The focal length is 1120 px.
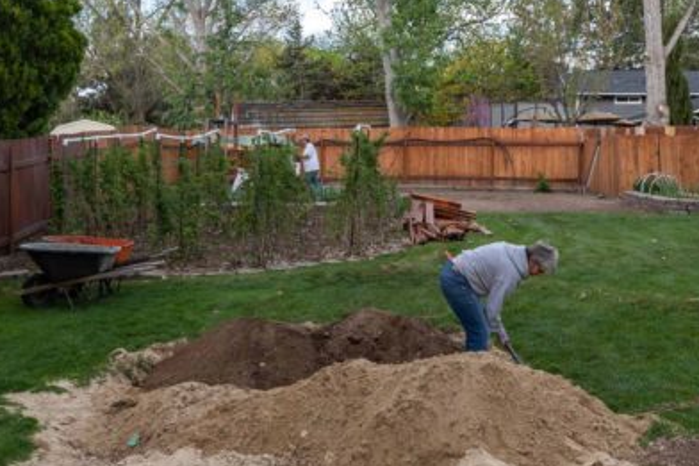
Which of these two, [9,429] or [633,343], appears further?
[633,343]

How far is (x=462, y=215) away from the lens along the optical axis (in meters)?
18.4

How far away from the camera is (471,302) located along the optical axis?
839 centimetres

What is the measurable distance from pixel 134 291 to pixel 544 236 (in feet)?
25.3

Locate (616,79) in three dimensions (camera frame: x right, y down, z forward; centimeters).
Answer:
(1351, -777, 5674)

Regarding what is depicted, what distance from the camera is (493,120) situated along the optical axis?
54306mm

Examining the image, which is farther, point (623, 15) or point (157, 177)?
point (623, 15)

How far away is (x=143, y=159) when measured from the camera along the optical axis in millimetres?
15364

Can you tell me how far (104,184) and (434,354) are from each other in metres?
7.74

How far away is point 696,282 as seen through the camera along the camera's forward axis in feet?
42.1

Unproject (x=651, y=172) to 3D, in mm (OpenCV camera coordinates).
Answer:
(7425, -1488, 27448)

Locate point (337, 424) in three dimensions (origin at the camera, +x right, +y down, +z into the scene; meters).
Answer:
(-0.07, 1.18, 6.90)

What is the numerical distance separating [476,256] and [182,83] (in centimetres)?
2926

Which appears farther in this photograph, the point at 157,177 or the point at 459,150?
the point at 459,150

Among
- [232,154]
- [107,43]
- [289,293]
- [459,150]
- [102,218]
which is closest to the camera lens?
[289,293]

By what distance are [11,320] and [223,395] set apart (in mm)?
4500

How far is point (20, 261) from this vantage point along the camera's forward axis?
1597 centimetres

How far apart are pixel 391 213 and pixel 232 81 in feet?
59.7

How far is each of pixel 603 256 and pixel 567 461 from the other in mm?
9524

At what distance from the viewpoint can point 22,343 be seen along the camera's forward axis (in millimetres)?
10383

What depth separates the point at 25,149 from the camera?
54.7 ft

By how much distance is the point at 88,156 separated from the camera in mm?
15933

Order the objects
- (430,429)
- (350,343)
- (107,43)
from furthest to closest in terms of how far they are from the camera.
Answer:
(107,43) → (350,343) → (430,429)
